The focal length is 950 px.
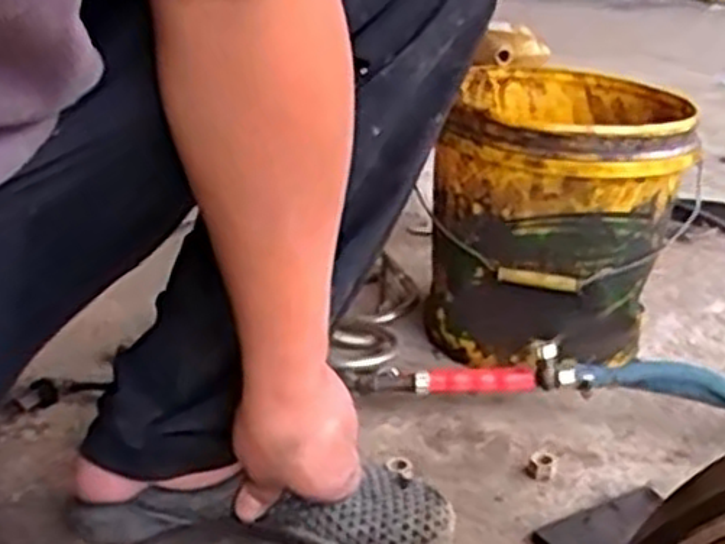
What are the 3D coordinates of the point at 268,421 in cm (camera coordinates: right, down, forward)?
(-5.5, 8.7, 55.4)

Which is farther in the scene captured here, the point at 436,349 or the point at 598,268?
the point at 436,349

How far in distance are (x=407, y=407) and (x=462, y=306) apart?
13.0cm

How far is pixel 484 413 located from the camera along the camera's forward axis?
2.797ft

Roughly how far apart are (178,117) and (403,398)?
0.450 m

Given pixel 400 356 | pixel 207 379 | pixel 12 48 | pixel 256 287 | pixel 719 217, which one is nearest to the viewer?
pixel 12 48

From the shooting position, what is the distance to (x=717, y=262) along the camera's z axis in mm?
1233

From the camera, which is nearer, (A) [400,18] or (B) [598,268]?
(A) [400,18]

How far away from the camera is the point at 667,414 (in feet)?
2.847

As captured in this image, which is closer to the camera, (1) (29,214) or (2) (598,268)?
(1) (29,214)

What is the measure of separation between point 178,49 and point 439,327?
0.569 metres

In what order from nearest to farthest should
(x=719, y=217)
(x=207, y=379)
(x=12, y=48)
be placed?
(x=12, y=48), (x=207, y=379), (x=719, y=217)

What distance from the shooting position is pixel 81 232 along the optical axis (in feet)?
1.584

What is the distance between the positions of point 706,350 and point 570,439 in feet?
0.893

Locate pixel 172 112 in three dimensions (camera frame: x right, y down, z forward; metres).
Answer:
(-0.093, -0.078, 0.469)

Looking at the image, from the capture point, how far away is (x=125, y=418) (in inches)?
24.72

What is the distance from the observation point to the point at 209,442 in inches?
24.21

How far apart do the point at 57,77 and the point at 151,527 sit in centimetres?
40.1

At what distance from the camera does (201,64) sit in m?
0.443

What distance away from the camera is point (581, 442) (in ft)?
2.706

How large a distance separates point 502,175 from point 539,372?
7.08 inches

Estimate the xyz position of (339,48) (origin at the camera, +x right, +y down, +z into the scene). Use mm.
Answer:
(-11, -107, 453)

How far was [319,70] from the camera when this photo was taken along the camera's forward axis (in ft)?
1.463
